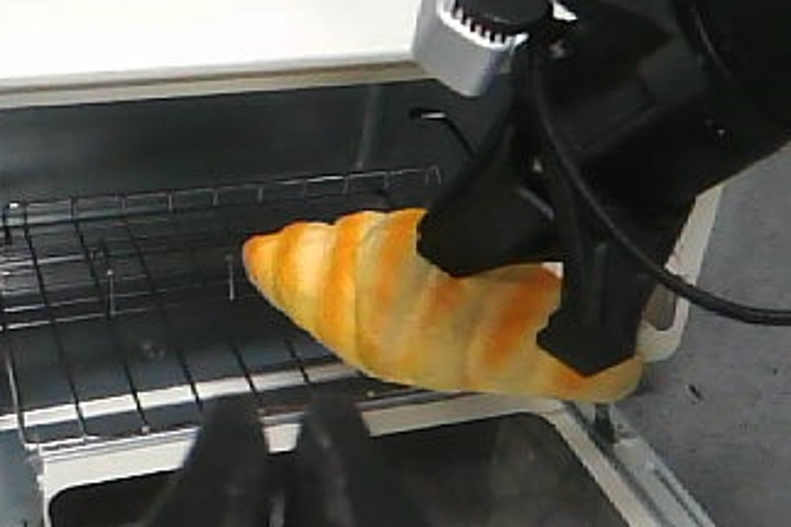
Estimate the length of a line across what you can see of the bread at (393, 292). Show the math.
Physical size ≈ 14.4 cm
Edge pixels: (271, 236), (620, 396)
Apparent size = sqrt((620 - 271)^2 + (396 - 236)^2) = 384 px
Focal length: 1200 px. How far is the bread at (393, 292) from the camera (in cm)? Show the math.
Depth = focal length * physical size / apparent size = 1200 * 14.4 / 384 = 45.0 cm
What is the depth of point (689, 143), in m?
0.330
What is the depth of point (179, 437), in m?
0.497
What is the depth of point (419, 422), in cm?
52.9
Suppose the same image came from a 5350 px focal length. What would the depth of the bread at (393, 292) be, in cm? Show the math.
Depth = focal length * physical size / apparent size = 5350 * 14.4 / 384 = 200.6 cm
